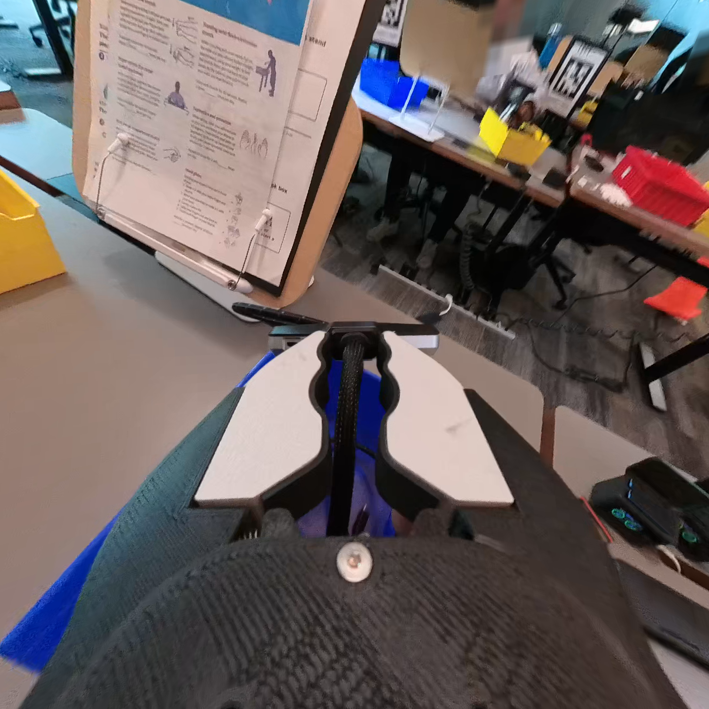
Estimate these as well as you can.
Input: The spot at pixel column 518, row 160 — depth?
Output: approximately 1336 mm
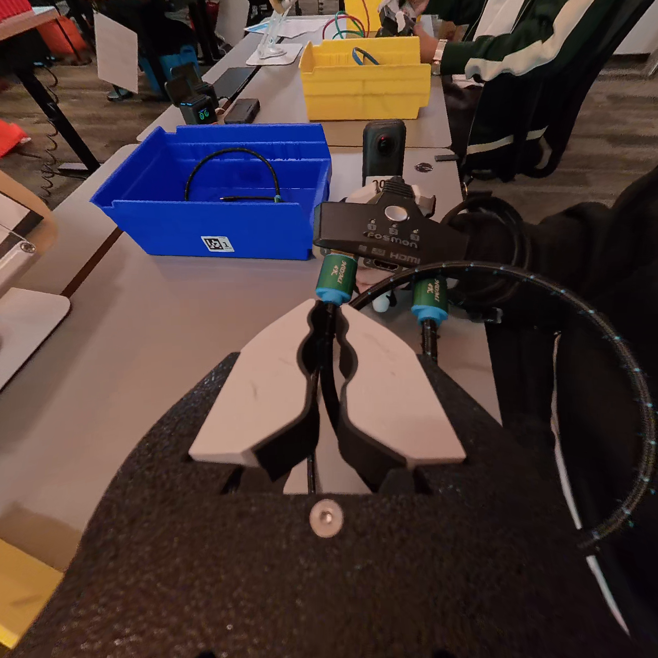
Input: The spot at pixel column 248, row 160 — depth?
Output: approximately 487 mm
